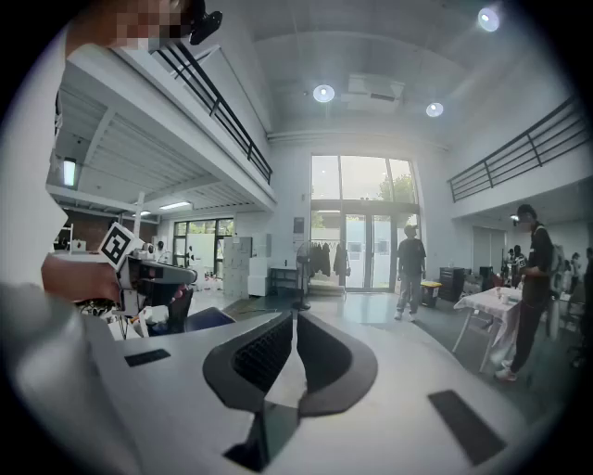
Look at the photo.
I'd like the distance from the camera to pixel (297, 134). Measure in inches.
143.4 inches.
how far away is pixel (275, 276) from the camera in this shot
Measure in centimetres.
379.8 centimetres.
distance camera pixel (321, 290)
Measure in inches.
151.0 inches.
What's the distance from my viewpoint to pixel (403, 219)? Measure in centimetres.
374.5 centimetres.
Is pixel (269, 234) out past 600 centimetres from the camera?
No.
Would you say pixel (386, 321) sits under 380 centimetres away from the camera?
Yes.
